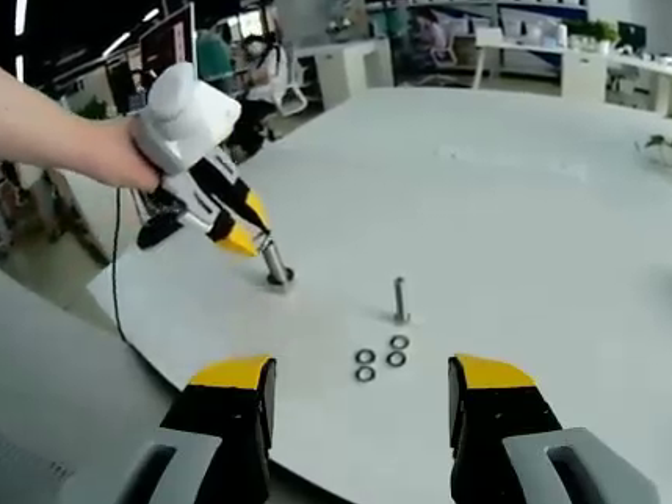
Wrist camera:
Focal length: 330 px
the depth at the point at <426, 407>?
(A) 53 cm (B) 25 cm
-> B
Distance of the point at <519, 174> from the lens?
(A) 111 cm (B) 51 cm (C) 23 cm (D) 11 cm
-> B
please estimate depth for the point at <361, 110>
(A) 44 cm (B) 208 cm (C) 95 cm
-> C
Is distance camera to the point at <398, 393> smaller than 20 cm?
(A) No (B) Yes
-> A
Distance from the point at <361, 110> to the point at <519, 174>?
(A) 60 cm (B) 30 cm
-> A
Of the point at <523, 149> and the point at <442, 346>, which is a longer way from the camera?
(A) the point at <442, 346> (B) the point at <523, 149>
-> B
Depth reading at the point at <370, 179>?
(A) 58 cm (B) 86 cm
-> A
